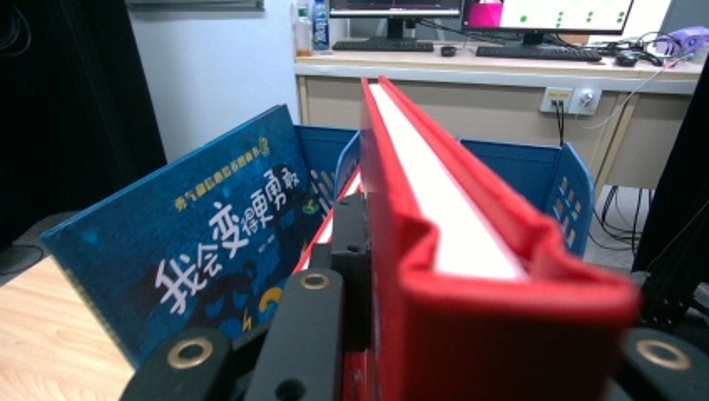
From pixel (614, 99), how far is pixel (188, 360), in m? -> about 1.526 meters
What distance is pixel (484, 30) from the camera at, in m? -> about 1.577 meters
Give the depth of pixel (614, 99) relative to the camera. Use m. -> about 1.223 meters
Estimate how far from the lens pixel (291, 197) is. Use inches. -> about 12.9 inches
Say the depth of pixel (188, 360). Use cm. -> about 6.1 centimeters
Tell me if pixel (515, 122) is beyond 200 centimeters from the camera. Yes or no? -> no
